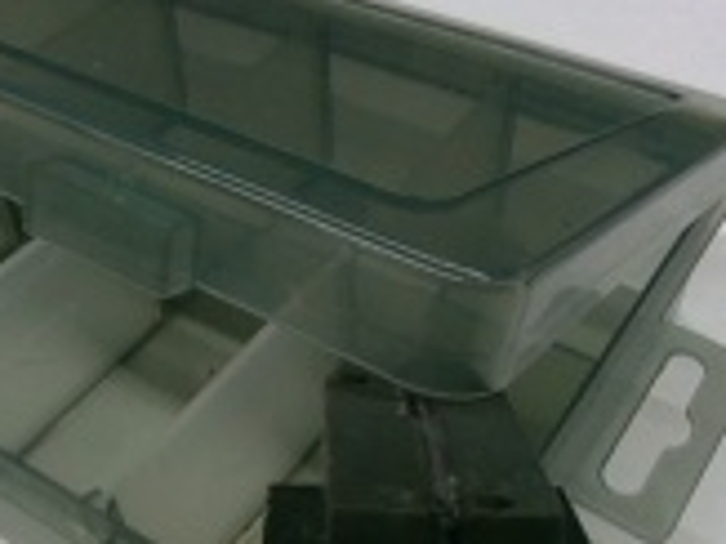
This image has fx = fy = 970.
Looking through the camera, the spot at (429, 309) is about 0.086 m away.
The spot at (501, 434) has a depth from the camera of 0.085 m.
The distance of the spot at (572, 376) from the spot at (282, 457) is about 0.051 m.
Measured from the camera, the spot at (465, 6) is 0.320 m away.
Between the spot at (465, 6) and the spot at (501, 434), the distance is 0.256 m.
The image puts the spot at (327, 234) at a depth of 0.087 m.
